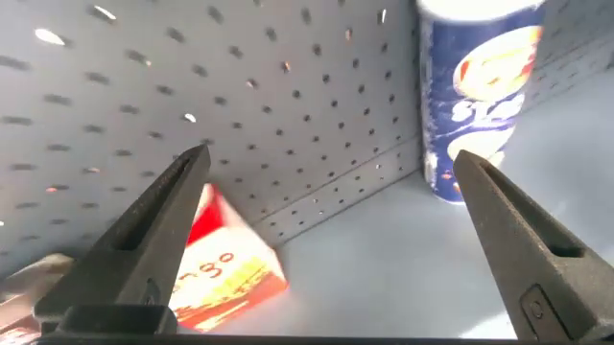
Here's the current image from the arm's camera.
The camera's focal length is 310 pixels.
distance camera to the small red box located at (x=225, y=273) - 25.5 cm
larger camera distance the point at (x=448, y=150) or the blue chips can located at (x=475, y=96) - The point at (x=448, y=150)
the small red box located at (x=225, y=273)–the blue chips can located at (x=475, y=96) distance - 22.7 cm
real distance the point at (x=407, y=108) to the point at (x=37, y=77) - 26.1 cm
Distance (the point at (x=196, y=112), the point at (x=473, y=289)) - 26.8 cm
